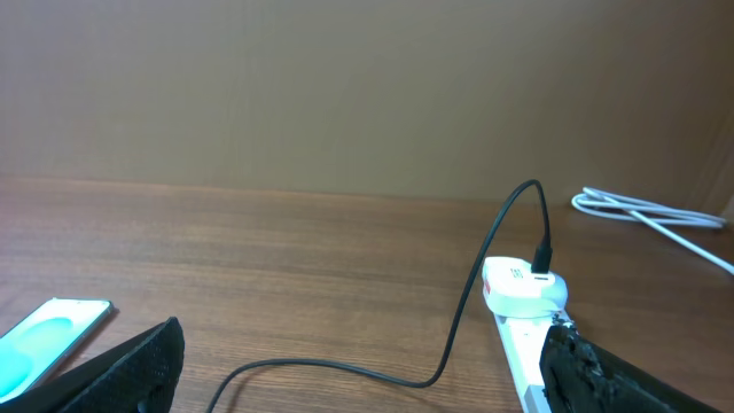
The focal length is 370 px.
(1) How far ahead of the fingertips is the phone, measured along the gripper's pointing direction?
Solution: 168mm
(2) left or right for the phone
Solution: Left
